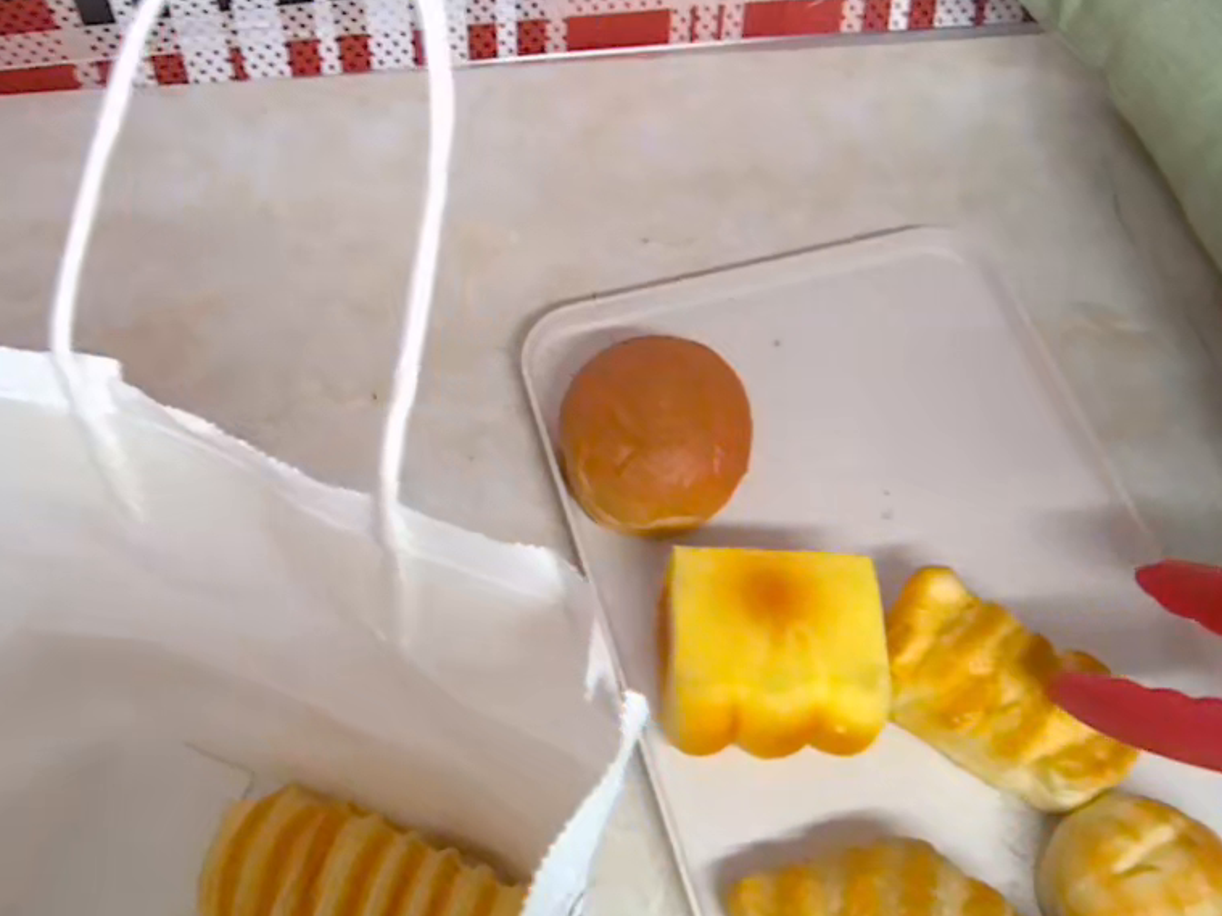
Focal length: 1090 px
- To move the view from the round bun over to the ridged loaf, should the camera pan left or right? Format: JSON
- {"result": "left"}
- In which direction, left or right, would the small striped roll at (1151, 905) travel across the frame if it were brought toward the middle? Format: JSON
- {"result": "left"}
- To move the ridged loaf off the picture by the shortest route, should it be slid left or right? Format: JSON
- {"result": "left"}
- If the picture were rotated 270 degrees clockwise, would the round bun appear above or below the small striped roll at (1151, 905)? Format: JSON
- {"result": "below"}
